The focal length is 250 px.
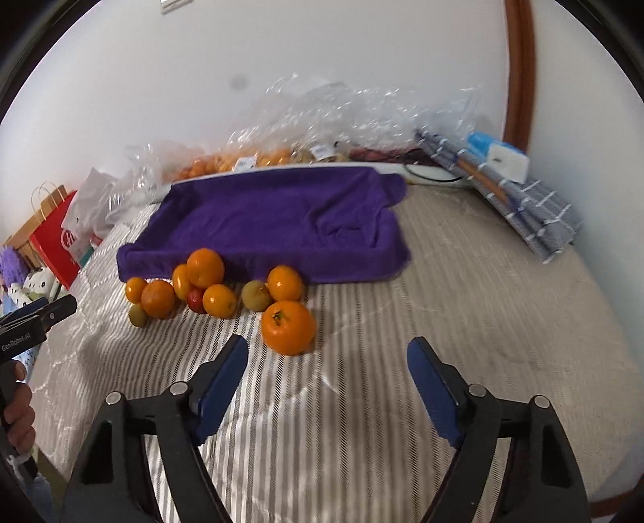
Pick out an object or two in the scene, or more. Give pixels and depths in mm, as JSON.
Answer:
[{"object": "purple towel-lined tray", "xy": [278, 217], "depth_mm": 327}, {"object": "blue box", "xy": [506, 161], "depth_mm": 316}]

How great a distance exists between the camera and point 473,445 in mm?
47

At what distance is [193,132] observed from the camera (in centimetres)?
47.1

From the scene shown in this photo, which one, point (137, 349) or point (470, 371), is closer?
point (470, 371)

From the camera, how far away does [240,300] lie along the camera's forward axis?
0.775 feet

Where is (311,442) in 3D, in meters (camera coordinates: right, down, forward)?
(-0.011, 0.115, 0.140)

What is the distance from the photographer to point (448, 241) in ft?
0.928

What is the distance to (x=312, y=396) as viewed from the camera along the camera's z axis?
165 mm

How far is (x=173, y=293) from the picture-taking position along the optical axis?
0.226 metres

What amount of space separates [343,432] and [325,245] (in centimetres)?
19.0

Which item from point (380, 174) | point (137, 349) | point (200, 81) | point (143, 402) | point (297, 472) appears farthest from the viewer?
point (200, 81)

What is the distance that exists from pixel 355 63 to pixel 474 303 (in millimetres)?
514

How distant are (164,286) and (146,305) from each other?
0.030 meters

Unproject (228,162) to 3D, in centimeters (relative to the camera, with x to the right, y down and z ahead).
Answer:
(-21.1, -23.9, 46.4)

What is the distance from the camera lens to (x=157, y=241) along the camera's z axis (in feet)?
0.993

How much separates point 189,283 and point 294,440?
17.9cm

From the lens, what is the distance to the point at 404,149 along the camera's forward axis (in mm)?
385

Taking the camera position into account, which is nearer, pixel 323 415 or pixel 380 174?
pixel 323 415
